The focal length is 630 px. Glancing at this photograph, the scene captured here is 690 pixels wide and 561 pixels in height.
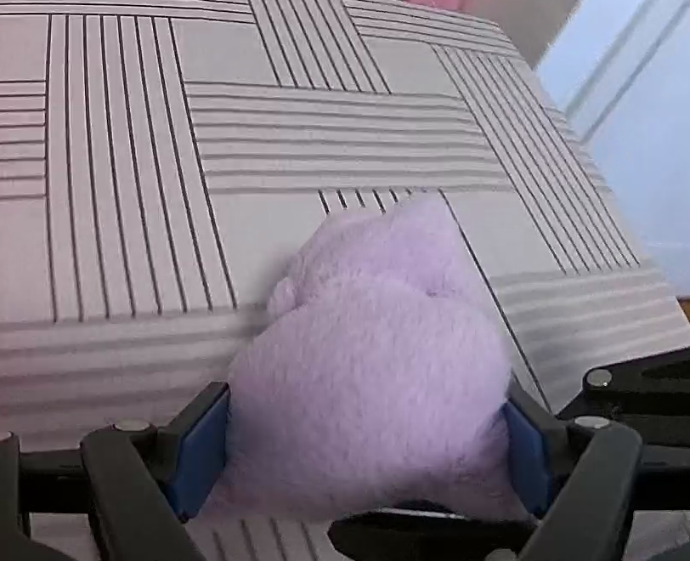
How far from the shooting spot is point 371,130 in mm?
343

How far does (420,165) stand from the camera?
1.118 ft

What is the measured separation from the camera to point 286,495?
0.438ft

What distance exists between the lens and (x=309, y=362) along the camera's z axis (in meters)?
0.137

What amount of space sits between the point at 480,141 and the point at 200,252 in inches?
7.76

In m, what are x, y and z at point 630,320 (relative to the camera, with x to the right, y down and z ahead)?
(0.159, 0.023, 0.329)

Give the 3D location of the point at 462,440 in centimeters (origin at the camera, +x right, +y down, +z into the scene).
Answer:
(2.4, 3.3, 12.7)

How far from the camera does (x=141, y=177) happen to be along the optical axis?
0.268 m

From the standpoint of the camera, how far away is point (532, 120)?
0.413m

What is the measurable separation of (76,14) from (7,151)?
11.5 cm

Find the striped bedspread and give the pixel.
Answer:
(145, 124)

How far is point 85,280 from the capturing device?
0.755 feet

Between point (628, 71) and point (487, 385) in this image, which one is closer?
point (487, 385)

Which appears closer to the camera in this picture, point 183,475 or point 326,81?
point 183,475

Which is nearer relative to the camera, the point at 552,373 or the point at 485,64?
the point at 552,373

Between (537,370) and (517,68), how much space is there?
26.5 centimetres

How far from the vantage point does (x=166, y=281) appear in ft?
0.799

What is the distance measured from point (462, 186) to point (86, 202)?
0.649 ft
